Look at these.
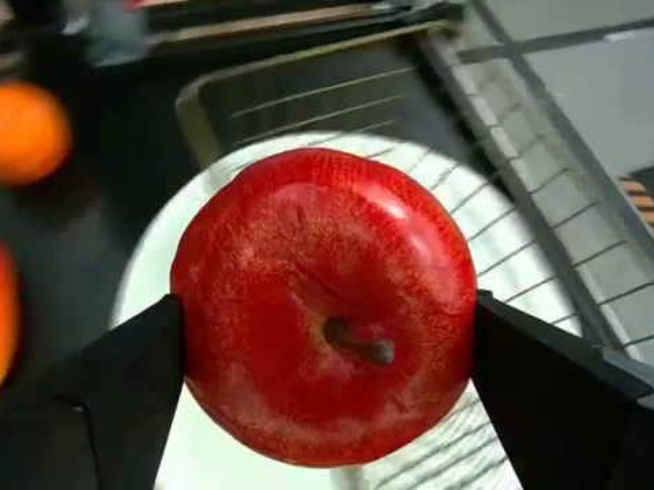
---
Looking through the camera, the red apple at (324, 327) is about 9.6 centimeters away.
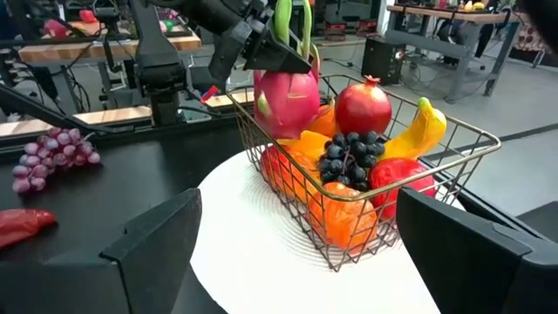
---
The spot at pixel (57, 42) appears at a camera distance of 132.6 centimeters.
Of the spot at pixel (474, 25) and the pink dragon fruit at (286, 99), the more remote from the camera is the spot at pixel (474, 25).
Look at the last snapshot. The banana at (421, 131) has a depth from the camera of 32.6 centimeters.
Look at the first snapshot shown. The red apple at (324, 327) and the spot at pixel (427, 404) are 2.8 centimeters apart.
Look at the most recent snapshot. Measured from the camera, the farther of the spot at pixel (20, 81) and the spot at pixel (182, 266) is the spot at pixel (20, 81).
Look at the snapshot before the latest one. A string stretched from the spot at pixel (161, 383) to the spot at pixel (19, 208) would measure 33.2 centimeters.
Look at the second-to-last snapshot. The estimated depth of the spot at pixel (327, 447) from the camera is 9.9 centimeters.
